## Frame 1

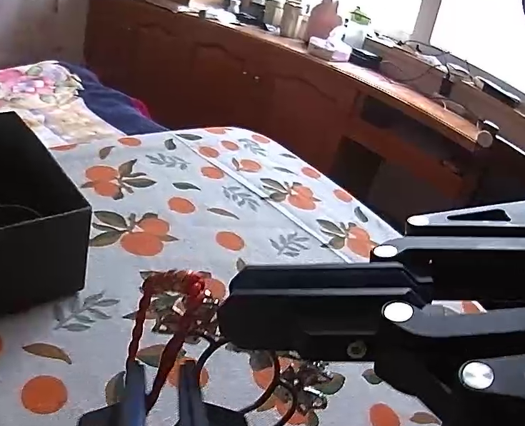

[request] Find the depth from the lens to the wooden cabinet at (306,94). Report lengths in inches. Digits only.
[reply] 56.0
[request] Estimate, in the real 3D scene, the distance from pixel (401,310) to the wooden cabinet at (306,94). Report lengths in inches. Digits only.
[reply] 54.7
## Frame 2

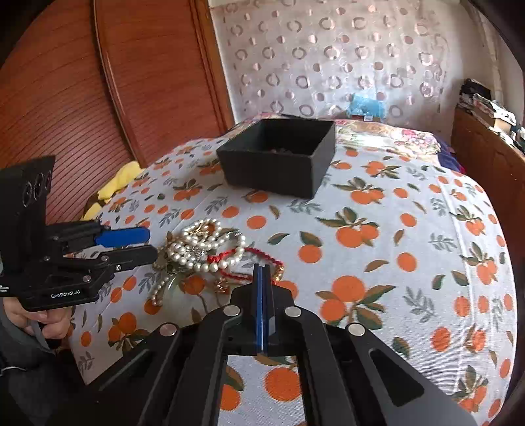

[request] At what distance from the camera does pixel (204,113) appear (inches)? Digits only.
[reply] 46.1
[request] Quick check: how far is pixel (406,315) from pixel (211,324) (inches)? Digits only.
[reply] 5.7
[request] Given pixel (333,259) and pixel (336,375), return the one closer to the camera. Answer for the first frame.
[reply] pixel (336,375)
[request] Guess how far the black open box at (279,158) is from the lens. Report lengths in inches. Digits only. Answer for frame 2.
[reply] 8.2
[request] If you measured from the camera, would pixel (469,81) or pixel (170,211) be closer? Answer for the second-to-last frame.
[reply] pixel (170,211)
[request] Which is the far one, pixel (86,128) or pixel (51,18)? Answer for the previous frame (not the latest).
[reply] pixel (51,18)
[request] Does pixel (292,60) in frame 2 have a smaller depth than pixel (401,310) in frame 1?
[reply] no
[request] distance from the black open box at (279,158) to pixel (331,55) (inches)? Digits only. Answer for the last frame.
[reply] 78.3
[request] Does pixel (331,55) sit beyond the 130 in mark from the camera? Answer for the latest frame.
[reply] no
